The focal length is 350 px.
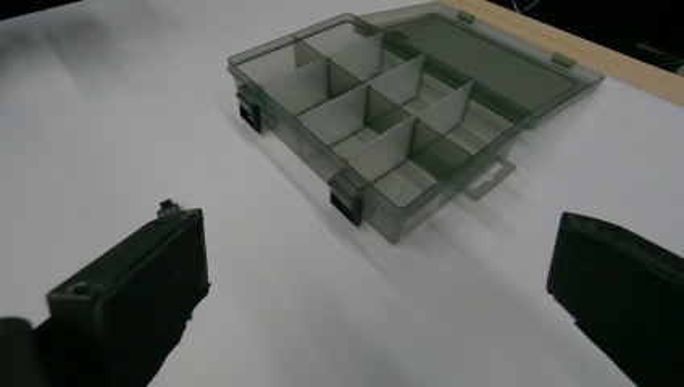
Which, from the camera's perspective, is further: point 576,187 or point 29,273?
point 576,187

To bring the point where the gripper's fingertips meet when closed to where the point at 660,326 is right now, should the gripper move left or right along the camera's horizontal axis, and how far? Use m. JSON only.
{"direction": "right", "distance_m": 0.047}

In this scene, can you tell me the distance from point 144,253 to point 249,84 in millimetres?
222

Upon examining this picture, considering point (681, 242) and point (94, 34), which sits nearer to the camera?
point (681, 242)

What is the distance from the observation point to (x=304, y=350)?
184 millimetres

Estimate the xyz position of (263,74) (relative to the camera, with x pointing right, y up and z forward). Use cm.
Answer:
(-6.7, 10.3, 30.4)

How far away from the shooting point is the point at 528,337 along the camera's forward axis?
0.611 ft

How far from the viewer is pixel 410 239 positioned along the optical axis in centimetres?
22.5

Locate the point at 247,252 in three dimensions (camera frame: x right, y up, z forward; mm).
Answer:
(-59, -37, 220)

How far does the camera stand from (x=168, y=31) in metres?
0.40

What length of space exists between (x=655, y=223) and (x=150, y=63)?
44.9 cm

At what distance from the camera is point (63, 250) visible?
8.80 inches

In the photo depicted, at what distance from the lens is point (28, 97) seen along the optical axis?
324mm

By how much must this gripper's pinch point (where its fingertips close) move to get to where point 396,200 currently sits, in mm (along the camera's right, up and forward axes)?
(29, 1, 130)

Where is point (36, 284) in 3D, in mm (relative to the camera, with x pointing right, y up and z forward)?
(-184, -55, 210)

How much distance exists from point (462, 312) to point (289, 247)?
10.9cm

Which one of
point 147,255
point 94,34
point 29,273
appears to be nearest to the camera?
point 147,255

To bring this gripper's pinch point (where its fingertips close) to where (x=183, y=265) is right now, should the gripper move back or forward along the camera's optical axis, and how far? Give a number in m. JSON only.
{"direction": "back", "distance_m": 0.035}

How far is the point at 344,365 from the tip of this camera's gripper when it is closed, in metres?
0.11

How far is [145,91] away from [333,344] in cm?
28.8

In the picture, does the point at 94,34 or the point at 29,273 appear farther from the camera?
the point at 94,34

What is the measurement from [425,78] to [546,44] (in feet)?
0.70

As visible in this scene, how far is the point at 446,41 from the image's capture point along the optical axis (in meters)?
0.37

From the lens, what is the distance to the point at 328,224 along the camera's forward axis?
0.762ft

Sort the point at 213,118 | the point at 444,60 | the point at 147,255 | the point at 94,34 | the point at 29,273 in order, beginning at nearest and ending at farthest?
1. the point at 147,255
2. the point at 29,273
3. the point at 213,118
4. the point at 444,60
5. the point at 94,34

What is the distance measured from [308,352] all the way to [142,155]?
0.661 feet

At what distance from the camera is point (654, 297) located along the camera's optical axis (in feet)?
0.20
